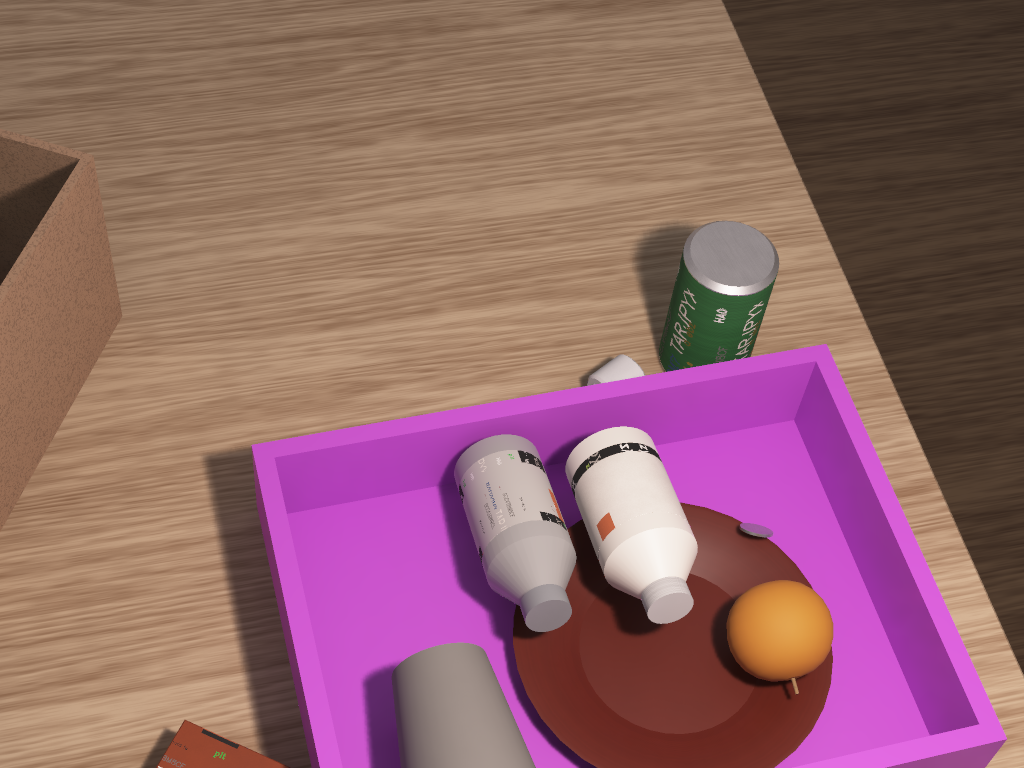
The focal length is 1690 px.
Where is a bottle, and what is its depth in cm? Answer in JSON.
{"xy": [518, 527], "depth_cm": 105.9}
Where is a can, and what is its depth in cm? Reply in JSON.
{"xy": [718, 296], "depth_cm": 113.7}
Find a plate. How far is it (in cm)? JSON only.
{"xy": [668, 671], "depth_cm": 109.1}
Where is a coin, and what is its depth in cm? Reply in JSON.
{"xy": [756, 530], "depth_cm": 112.7}
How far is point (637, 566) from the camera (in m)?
1.05
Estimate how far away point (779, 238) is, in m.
1.32
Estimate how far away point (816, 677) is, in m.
1.08
